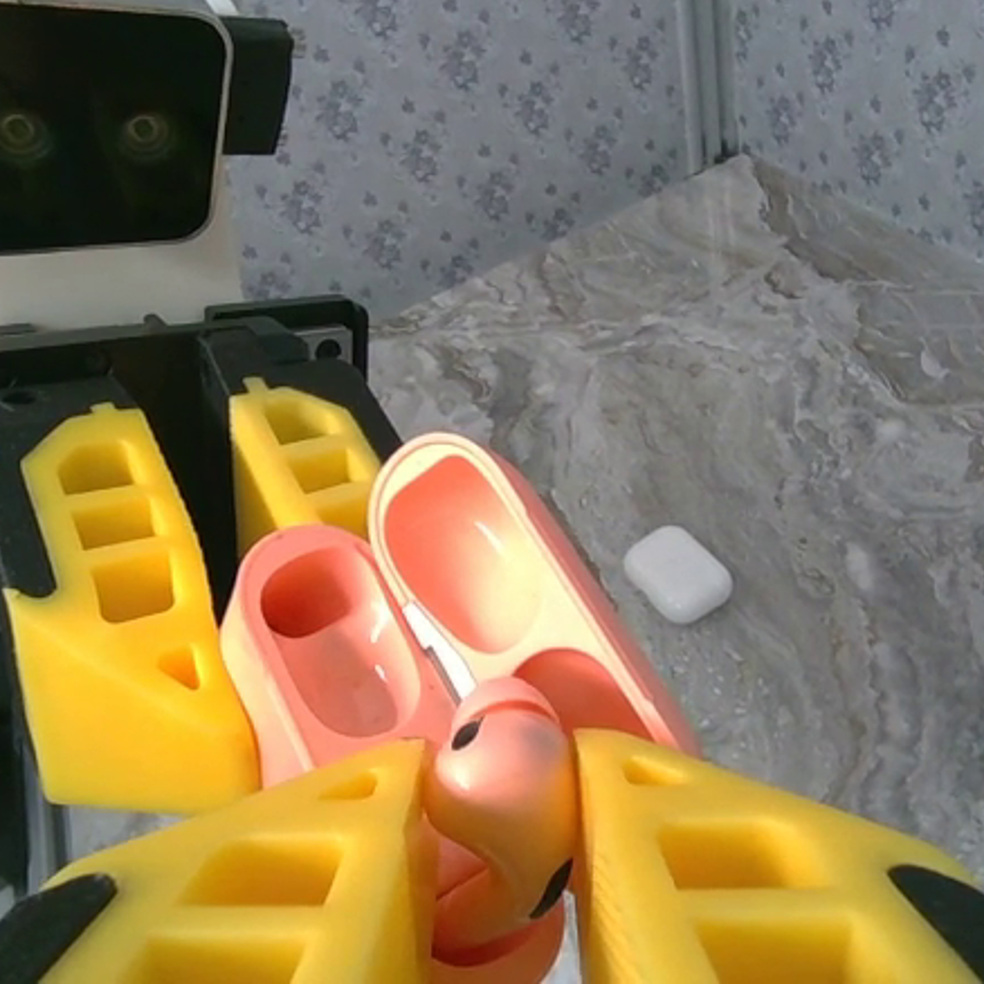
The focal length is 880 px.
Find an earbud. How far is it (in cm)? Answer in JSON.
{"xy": [499, 791], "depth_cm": 7.9}
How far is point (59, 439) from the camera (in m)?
0.13
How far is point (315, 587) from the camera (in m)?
0.12
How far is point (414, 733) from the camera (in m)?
0.10
